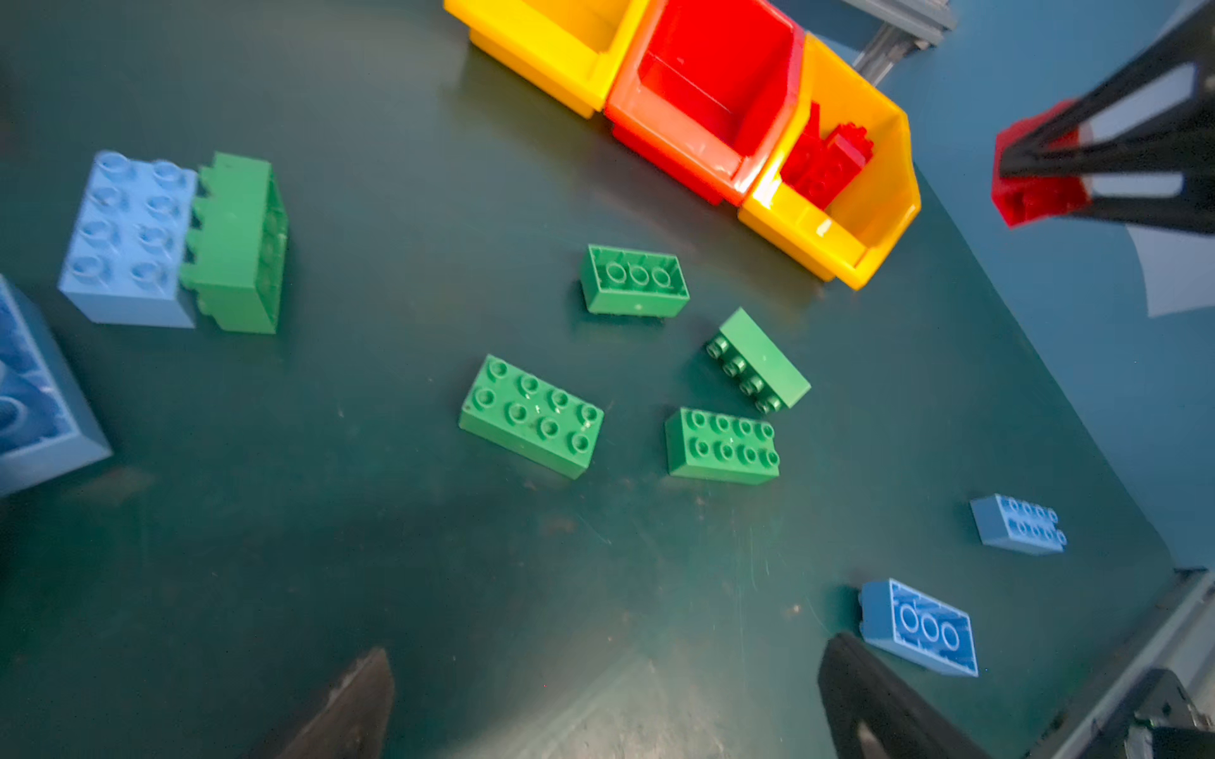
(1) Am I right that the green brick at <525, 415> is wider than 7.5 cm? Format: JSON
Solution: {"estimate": false}
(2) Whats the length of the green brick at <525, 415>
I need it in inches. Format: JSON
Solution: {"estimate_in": 2.5}
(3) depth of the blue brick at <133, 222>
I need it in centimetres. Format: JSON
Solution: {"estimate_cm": 16.8}
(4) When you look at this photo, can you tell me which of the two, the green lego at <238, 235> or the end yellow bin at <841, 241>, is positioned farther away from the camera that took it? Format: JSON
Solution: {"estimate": "end yellow bin"}
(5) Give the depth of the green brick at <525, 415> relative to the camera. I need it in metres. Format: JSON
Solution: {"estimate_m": 0.199}
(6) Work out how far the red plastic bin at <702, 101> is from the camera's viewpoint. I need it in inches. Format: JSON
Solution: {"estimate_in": 16.0}
